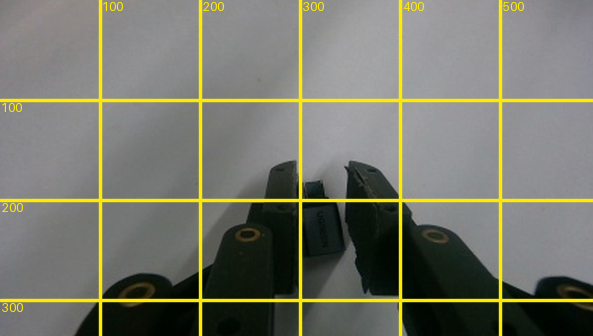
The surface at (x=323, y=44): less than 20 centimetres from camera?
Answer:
Yep.
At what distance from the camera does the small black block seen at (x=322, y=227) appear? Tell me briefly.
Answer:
Maybe 9.1 centimetres.
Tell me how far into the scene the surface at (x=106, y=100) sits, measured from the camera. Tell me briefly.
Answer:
12.4 centimetres, roughly.
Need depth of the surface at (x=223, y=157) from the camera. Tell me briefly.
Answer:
It's roughly 12.0 centimetres from the lens.
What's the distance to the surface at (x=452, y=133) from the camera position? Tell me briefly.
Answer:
That's 13.4 centimetres.
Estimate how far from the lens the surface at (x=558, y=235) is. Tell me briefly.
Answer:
About 12.1 centimetres.
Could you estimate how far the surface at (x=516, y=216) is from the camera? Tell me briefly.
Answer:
12.3 centimetres or so.
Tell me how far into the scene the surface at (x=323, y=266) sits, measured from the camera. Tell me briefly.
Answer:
Close to 11.0 centimetres.
